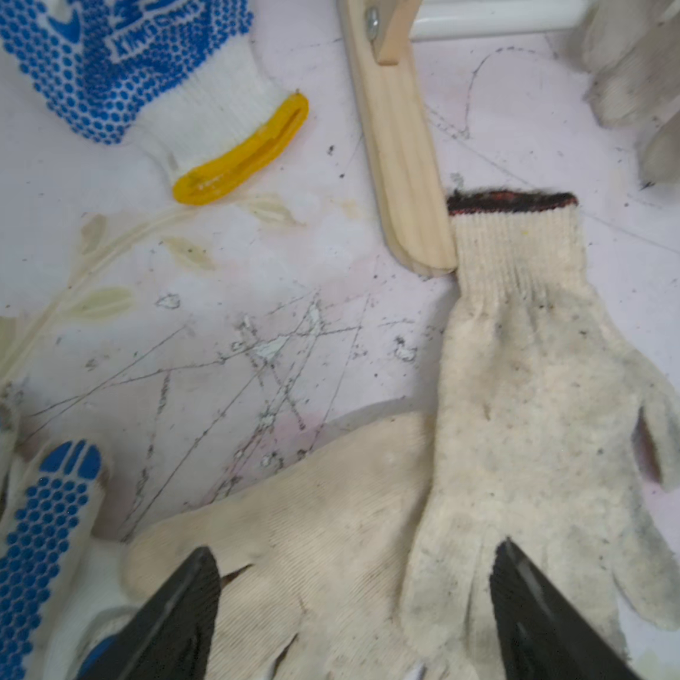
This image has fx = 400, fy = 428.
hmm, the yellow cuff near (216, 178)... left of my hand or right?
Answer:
Left.
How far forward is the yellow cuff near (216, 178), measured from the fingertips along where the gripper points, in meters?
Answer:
0.131 m.
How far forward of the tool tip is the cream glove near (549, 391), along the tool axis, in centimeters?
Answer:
9.0 cm.
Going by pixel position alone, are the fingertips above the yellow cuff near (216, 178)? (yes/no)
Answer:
No.
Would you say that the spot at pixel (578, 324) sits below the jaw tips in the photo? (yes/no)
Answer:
No.
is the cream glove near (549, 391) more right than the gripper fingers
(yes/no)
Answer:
Yes.
